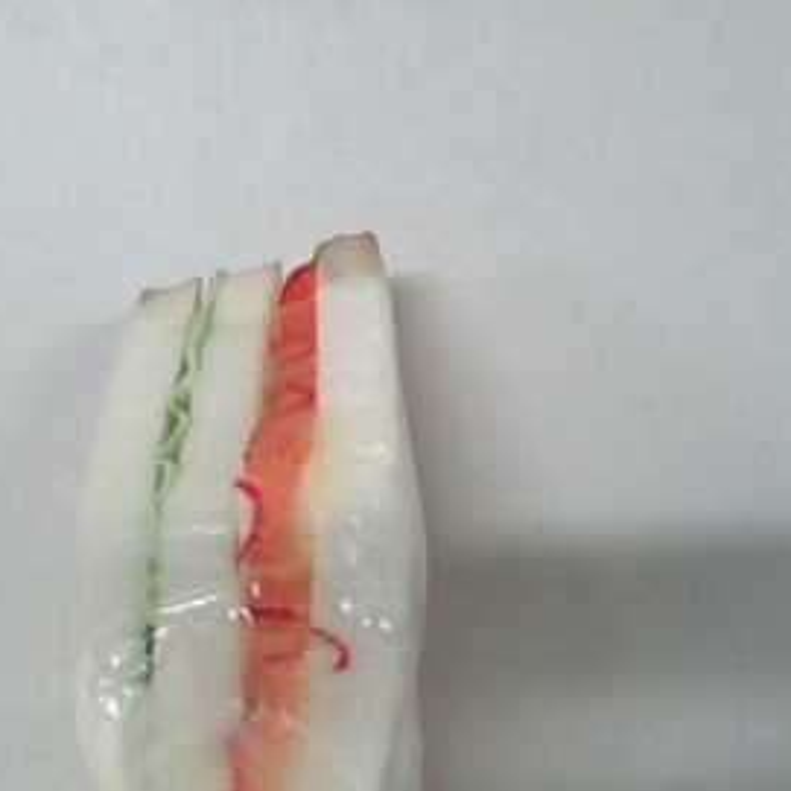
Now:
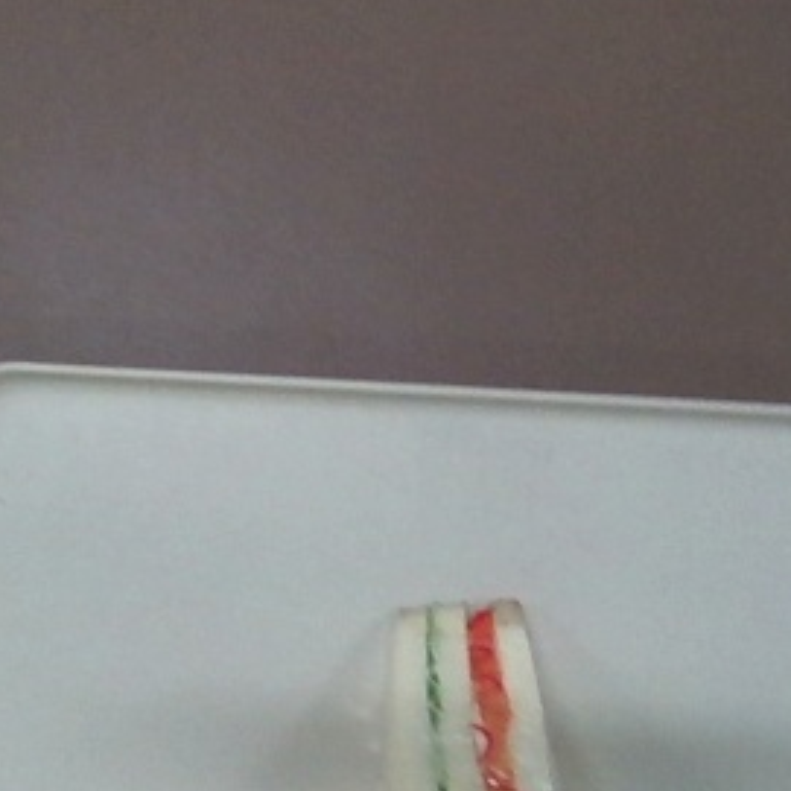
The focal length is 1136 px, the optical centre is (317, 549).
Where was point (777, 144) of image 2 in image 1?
out of view
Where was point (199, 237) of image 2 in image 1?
out of view
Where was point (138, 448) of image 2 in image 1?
out of view
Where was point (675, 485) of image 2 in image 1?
[686, 9]
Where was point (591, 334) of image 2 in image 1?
out of view
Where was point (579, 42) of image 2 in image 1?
out of view
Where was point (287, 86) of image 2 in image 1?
out of view
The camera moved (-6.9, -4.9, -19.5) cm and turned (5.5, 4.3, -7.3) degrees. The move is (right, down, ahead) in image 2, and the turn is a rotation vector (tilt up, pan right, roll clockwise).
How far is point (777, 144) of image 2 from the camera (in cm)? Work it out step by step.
Same point in image 1: out of view, so can't triangulate
Depth by eye ≈ 41.4 cm
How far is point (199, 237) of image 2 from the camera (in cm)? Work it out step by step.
Same point in image 1: out of view, so can't triangulate
Depth by eye ≈ 42.2 cm
